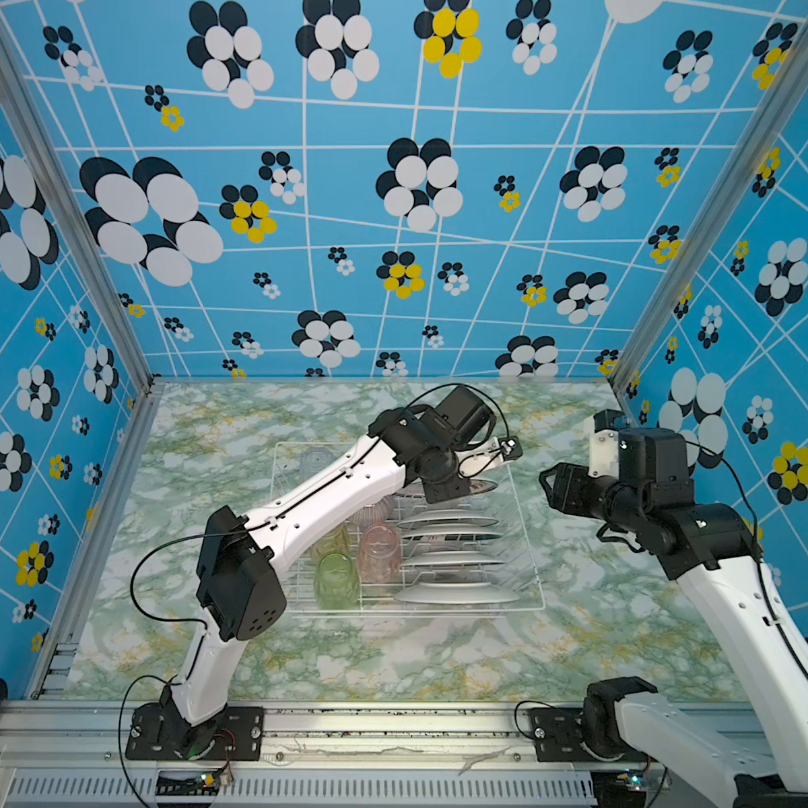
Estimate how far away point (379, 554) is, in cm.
82.6
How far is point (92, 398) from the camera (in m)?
1.054
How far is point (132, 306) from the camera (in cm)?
110.1
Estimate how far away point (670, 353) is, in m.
1.073
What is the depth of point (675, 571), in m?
0.499
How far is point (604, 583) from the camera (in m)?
0.900
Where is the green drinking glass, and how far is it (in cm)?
(334, 590), 79.5 cm
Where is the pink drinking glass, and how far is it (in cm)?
(374, 557), 82.2 cm
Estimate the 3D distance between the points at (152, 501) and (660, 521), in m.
0.893
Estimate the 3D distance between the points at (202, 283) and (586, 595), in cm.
97.5
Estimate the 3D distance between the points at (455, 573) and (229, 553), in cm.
50.4
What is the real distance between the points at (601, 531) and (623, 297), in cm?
65.6
